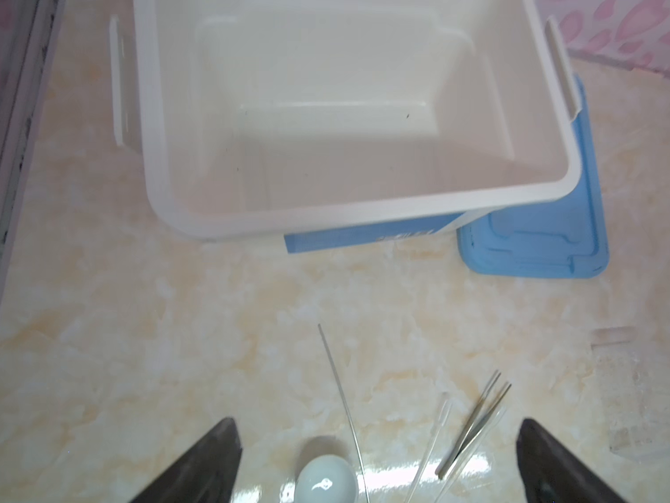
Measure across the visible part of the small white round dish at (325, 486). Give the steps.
True size ~ 6.5 cm
Edge pixels: (295, 490), (357, 497)
Apparent size = sqrt((357 - 295)**2 + (497 - 490)**2) = 62 px
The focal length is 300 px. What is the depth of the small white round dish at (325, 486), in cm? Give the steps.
Distance = focal length * true size / apparent size = 300 * 6.5 / 62 = 31.5 cm
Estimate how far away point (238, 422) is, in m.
0.314
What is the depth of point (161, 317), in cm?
31.5
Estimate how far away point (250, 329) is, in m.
0.332
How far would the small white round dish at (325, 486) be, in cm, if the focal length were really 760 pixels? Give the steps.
Distance = focal length * true size / apparent size = 760 * 6.5 / 62 = 79.7 cm
